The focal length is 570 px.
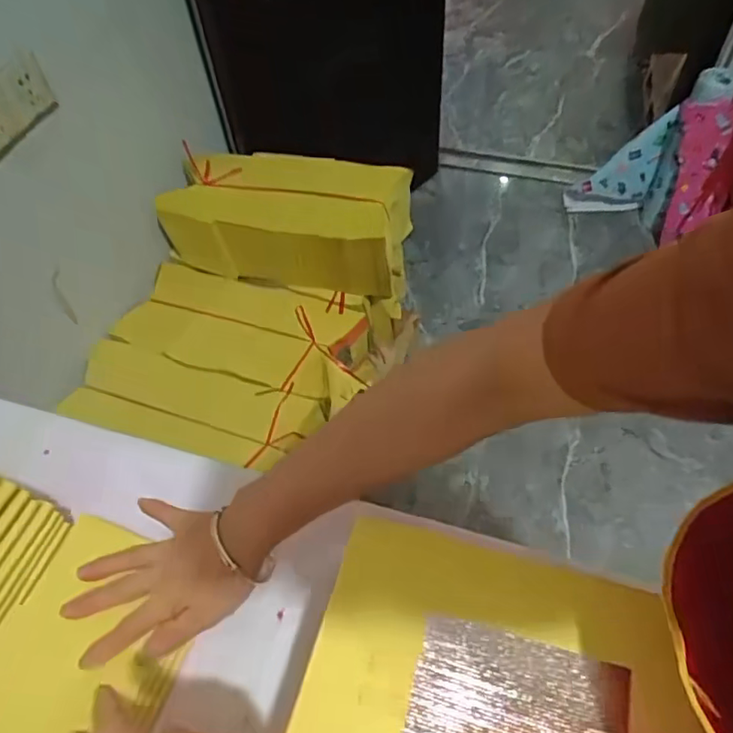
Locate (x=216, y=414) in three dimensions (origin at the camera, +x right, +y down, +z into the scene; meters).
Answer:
(-0.280, 0.090, 1.064)

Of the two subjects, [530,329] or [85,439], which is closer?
[530,329]

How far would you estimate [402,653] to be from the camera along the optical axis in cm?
30.8

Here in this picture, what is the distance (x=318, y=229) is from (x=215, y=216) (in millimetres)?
209

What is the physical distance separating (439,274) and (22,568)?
177.7cm

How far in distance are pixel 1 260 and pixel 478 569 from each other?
2029 mm

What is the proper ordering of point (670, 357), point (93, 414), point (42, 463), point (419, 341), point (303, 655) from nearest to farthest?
point (670, 357), point (303, 655), point (42, 463), point (93, 414), point (419, 341)

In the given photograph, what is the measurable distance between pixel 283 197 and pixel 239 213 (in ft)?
0.33

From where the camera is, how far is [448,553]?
0.33 m

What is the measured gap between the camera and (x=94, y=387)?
1.14 m

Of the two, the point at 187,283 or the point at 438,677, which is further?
the point at 187,283

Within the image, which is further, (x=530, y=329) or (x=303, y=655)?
(x=303, y=655)

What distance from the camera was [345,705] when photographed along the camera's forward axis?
29.5 cm

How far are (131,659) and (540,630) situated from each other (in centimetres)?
27.7

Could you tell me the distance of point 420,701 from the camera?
292 millimetres

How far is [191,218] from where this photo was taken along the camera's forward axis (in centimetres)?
115.9

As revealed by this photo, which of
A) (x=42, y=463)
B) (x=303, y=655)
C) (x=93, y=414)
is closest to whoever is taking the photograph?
(x=303, y=655)

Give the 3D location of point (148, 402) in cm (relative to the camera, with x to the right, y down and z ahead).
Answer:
(-42.4, 7.1, 110.6)

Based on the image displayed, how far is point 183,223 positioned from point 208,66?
0.48 metres

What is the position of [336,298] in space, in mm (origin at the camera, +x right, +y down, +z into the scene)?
(-64, -146, 1222)

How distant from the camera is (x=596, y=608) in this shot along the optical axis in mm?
312

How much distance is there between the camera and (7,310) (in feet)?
6.34

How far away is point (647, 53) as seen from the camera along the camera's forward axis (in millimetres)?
2399
